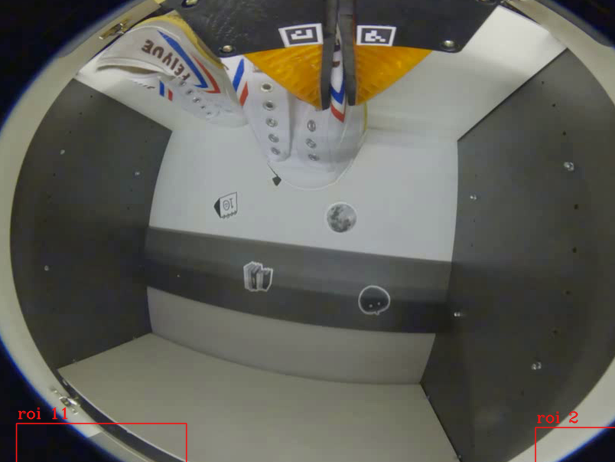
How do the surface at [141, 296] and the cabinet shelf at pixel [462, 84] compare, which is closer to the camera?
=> cabinet shelf at pixel [462, 84]
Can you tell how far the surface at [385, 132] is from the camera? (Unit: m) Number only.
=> 0.324
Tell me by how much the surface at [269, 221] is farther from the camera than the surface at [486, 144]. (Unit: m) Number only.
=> 0.127
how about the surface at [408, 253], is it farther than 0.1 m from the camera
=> Yes
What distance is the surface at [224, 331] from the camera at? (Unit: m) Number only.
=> 0.352
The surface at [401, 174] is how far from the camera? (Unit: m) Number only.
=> 0.316
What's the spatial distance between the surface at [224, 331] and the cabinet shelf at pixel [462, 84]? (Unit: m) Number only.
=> 0.507
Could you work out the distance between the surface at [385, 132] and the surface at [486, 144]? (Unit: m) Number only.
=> 0.152
